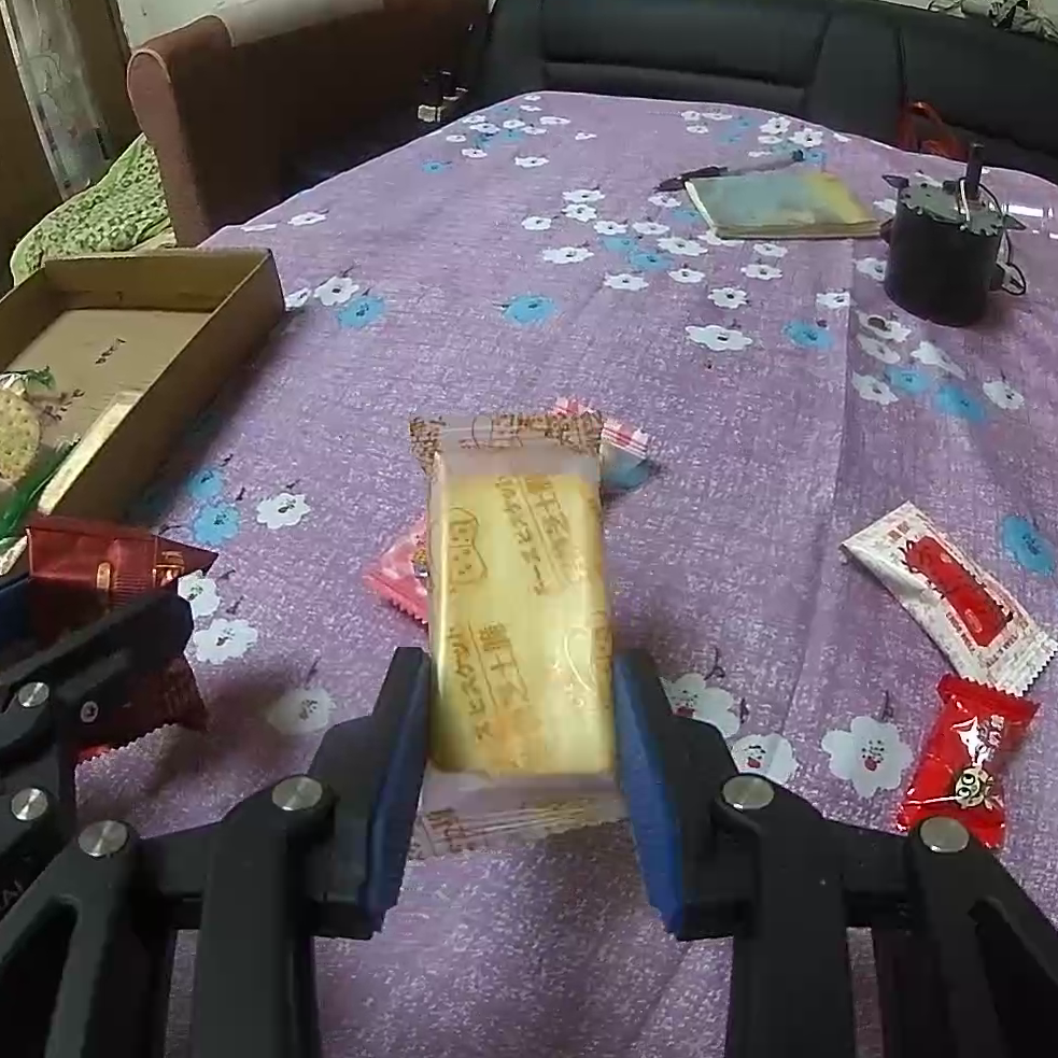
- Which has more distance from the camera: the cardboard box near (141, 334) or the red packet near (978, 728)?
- the cardboard box
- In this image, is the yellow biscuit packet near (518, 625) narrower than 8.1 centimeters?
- yes
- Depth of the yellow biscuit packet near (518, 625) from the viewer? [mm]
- 123 millimeters
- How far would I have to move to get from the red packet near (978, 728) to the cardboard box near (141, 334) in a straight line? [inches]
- 16.1 inches
